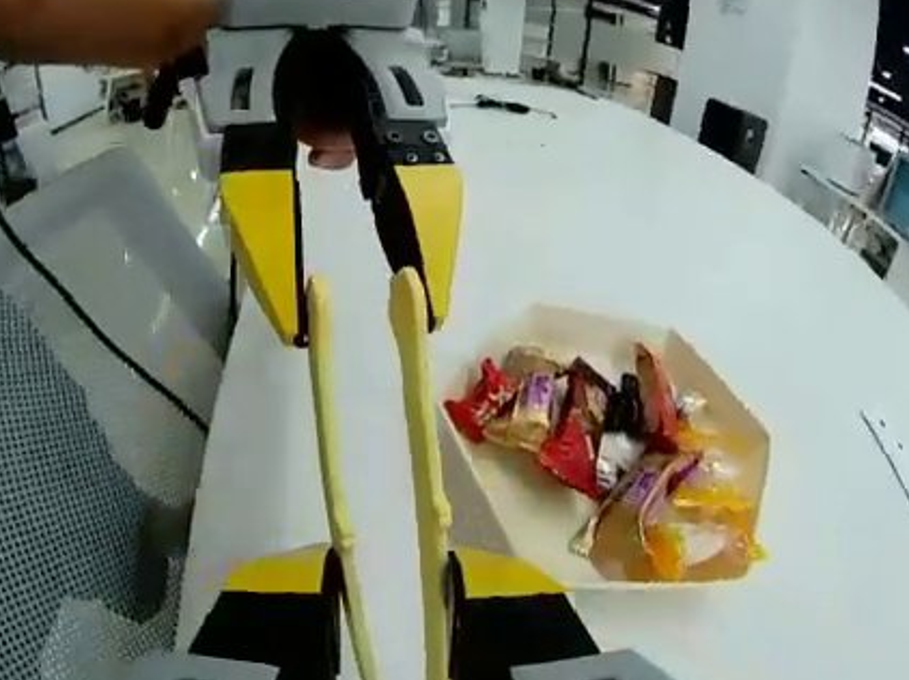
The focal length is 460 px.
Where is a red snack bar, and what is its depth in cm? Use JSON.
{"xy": [492, 394], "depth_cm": 24.1}
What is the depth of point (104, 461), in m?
0.21
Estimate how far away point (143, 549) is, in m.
0.20
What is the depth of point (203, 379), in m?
0.31
